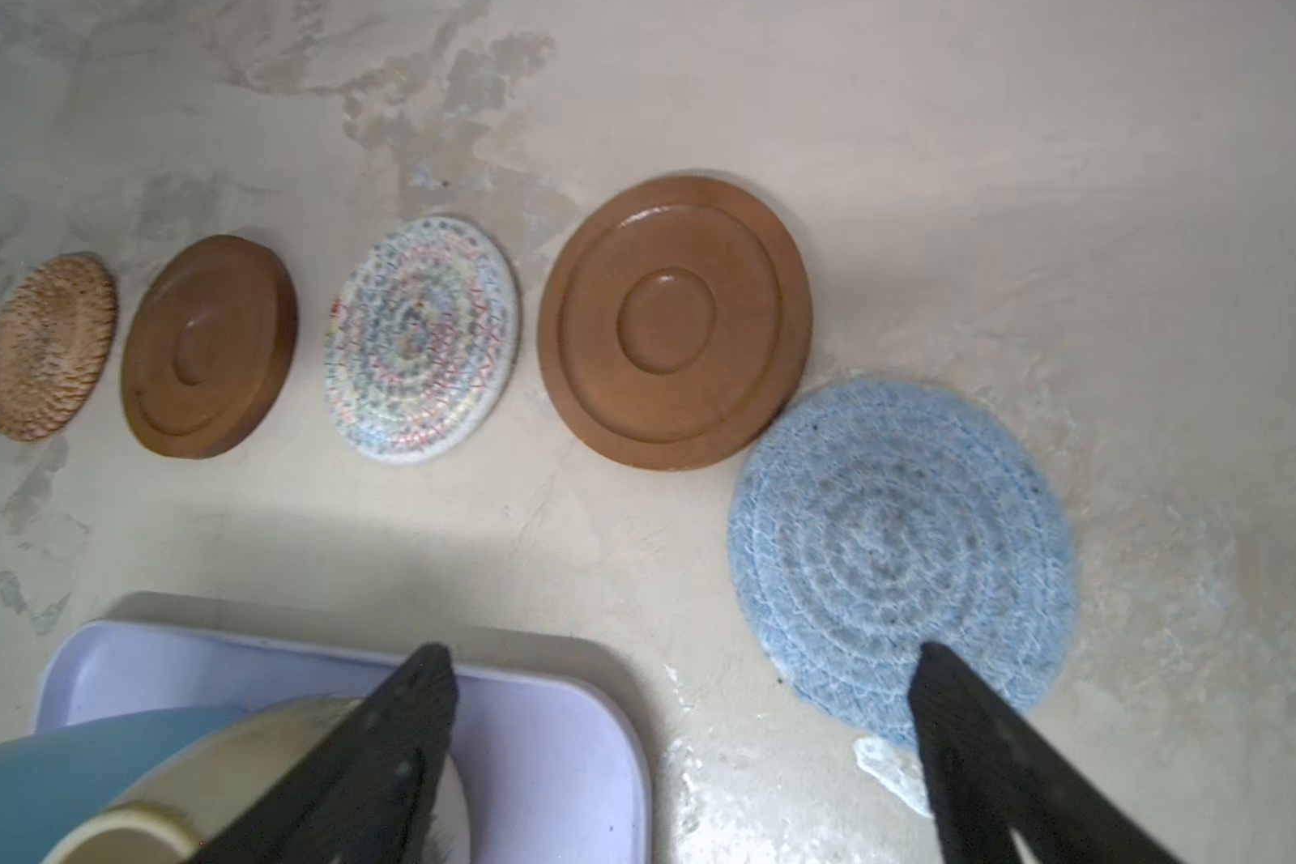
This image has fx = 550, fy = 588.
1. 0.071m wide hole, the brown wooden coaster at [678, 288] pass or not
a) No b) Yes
a)
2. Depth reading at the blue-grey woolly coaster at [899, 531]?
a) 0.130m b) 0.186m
b)
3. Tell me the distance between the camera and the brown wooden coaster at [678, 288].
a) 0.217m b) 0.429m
a)
